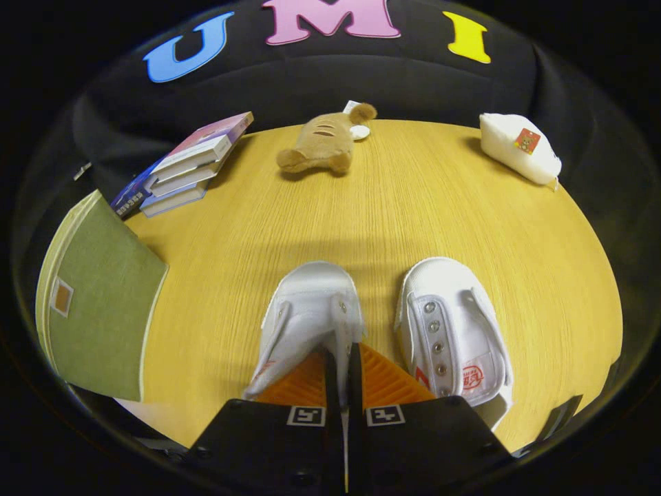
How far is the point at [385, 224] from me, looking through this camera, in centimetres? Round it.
27 cm or so.

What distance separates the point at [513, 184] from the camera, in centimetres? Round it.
Estimated at 29 cm.

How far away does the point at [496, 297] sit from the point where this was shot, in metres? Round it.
Depth: 0.18 m.

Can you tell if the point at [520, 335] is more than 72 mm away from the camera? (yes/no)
yes

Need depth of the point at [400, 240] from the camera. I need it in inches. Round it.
I'd say 10 in.

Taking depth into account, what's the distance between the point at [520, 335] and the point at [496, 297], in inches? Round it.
It's about 2 in.

